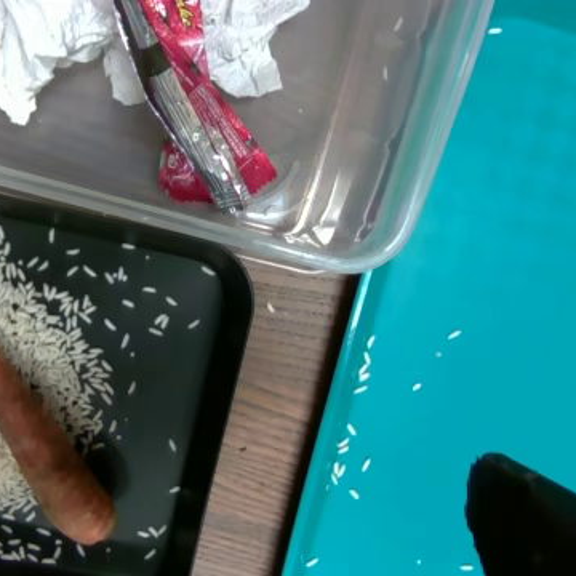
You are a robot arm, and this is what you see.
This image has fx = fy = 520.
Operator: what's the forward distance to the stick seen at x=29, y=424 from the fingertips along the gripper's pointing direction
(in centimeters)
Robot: Estimated 10.9cm.
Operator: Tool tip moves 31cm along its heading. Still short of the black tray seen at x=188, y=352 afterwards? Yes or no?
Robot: no
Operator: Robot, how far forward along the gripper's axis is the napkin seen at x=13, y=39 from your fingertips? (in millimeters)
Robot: Approx. 149mm.
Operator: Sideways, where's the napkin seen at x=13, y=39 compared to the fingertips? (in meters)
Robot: Best guess: 0.080m left.
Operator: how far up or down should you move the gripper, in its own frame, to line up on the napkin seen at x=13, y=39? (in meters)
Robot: The gripper should go 0.071m up.
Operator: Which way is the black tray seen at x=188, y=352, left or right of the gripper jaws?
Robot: Looks like left.
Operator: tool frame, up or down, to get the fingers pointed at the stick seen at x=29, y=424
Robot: Go down.
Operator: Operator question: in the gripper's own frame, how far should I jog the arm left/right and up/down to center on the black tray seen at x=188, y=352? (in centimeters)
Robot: Move the gripper 1.7cm left and 6.7cm down.
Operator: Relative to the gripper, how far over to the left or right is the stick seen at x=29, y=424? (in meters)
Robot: Just about 0.086m left.
